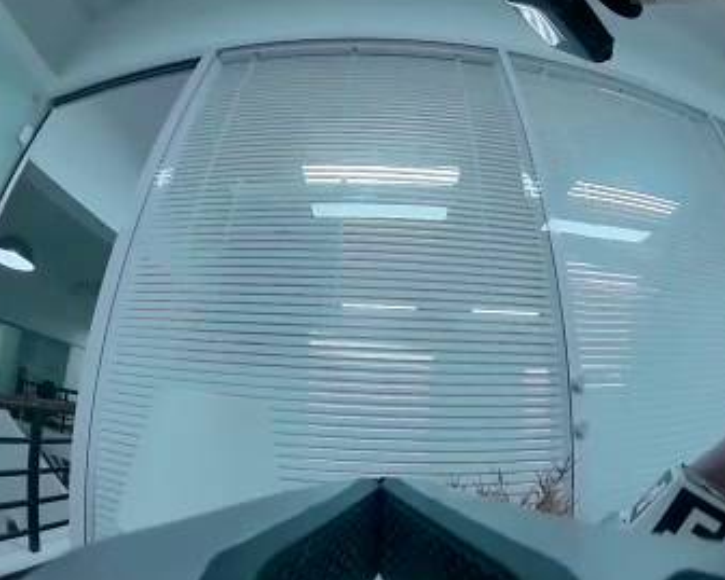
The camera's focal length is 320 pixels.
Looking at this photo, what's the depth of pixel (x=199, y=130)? 36.5 in.
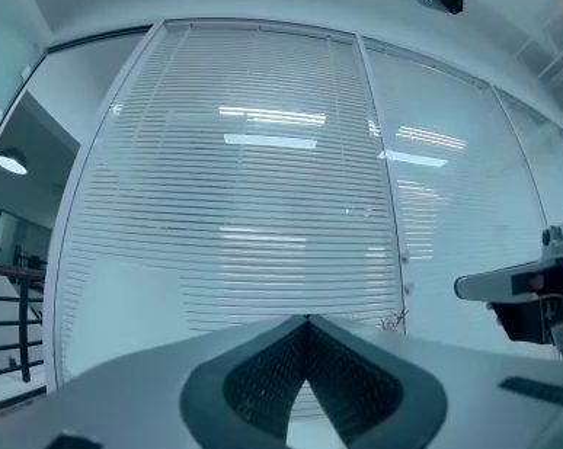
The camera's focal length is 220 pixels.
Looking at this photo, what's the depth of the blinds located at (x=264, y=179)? 26.7 in.
